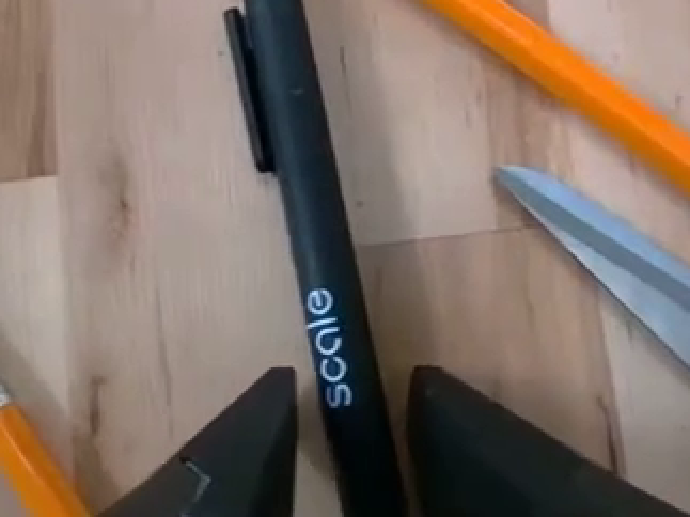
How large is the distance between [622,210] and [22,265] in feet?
0.320

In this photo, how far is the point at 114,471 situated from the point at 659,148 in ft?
0.317

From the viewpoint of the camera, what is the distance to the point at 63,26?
0.119 m

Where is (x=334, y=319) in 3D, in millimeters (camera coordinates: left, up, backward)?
(2, -9, -99)

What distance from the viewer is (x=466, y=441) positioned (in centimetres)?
8.0

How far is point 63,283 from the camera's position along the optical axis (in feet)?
0.363

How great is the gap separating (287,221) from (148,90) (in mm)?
36

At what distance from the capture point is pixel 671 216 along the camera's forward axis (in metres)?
0.112

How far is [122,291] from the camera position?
0.110 metres

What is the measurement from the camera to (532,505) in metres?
0.065

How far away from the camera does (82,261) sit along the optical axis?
0.111m

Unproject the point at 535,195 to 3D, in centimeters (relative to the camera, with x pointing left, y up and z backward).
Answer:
(-2.9, 1.0, -10.9)

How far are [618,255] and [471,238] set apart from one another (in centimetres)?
2.2

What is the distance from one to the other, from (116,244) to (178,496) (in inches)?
2.28

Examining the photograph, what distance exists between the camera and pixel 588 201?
4.32 inches

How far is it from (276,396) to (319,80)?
0.054m

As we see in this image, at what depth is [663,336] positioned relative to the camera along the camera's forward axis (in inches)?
4.16

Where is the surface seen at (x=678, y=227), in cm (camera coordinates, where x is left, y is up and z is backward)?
(-5.2, 0.5, -11.2)
